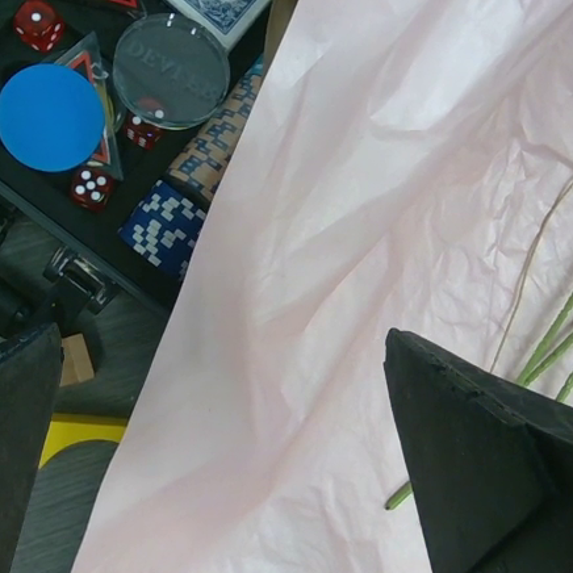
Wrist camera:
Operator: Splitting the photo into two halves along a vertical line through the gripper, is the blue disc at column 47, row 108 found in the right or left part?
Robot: Left.
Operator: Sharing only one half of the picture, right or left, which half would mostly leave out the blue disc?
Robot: Right.
